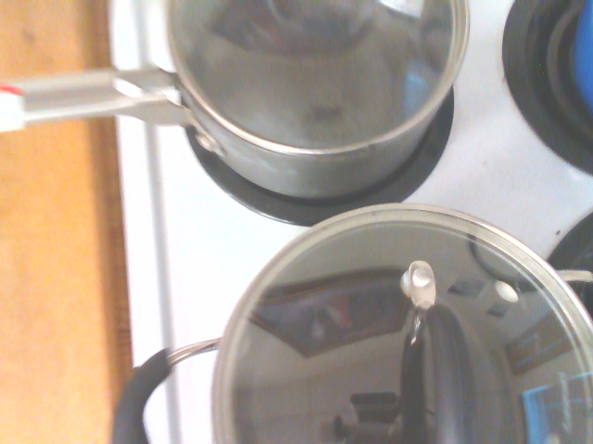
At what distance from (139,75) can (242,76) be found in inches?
2.41

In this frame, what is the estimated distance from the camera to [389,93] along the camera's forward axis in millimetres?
331

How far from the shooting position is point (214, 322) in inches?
14.63

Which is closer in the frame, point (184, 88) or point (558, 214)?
point (184, 88)

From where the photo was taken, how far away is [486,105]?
1.350 ft

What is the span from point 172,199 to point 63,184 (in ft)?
0.230

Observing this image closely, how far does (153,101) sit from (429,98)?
15.8cm

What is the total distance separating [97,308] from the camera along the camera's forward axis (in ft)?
1.175

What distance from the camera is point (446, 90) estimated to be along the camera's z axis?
0.308 meters

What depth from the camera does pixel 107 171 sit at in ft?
1.273

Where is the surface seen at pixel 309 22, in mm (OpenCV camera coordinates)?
(7, -119, 344)

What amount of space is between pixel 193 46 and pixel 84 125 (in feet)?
0.354

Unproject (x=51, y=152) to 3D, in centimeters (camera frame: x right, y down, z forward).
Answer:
(-16.3, -4.3, 37.5)

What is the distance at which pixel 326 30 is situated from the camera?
13.54 inches

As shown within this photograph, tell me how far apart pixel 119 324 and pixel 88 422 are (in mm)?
61

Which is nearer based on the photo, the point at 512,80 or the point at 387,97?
the point at 387,97

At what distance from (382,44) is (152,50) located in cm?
16.6

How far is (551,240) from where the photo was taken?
393 millimetres

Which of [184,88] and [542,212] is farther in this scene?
[542,212]

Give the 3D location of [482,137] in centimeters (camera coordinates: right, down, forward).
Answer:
(13.3, -5.8, 40.7)

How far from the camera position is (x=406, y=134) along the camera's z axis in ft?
1.009
